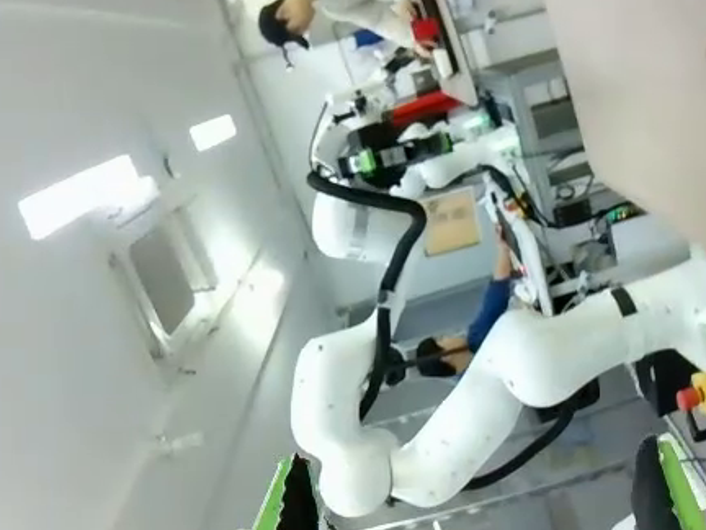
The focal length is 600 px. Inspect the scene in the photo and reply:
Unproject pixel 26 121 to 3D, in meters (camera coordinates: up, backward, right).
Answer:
(0.636, -2.301, -1.427)

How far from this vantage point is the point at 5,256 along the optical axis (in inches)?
78.98

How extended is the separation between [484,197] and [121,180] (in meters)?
1.912

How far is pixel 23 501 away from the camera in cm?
171.1

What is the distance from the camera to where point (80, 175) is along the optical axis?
2.627 metres

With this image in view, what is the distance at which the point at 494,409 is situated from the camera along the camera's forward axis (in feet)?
2.638

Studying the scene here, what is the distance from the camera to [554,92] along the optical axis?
2.329 m

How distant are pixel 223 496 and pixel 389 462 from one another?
246.2 centimetres

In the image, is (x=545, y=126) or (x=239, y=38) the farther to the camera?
(x=239, y=38)

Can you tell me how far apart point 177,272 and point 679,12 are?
3.137 metres

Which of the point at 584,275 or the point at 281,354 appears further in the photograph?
the point at 281,354

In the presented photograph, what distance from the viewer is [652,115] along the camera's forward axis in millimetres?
606

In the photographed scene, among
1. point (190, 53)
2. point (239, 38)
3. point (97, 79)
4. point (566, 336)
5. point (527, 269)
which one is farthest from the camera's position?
point (239, 38)

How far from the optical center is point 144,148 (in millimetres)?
3310

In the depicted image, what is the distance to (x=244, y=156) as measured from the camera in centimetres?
498.7

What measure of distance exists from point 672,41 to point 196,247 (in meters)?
3.400

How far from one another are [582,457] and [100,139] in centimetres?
344.7

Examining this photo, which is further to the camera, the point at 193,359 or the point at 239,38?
the point at 239,38

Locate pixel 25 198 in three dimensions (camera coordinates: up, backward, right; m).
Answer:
(0.280, -2.186, -1.341)

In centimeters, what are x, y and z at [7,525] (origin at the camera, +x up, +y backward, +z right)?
(-84.2, -159.3, -113.6)

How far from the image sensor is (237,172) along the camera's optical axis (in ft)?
15.432

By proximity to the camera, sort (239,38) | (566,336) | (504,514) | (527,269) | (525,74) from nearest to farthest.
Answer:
(566,336) → (525,74) → (527,269) → (504,514) → (239,38)

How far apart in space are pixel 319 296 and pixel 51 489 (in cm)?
413.0
